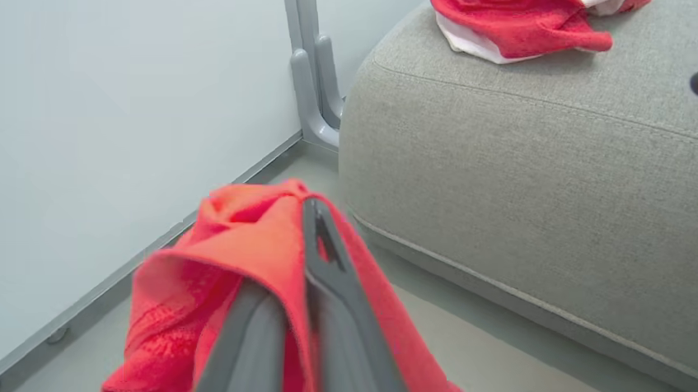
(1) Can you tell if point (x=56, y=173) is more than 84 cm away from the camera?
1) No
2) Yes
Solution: 1
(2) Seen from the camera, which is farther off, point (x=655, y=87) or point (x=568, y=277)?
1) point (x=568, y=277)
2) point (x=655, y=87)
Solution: 1
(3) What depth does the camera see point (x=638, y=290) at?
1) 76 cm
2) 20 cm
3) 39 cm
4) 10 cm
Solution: 3
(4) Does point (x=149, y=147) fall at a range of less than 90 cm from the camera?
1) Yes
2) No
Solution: 1
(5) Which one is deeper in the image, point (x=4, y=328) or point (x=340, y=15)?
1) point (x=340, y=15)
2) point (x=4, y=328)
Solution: 1
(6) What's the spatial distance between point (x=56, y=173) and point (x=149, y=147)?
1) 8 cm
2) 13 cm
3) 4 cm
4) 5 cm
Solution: 2
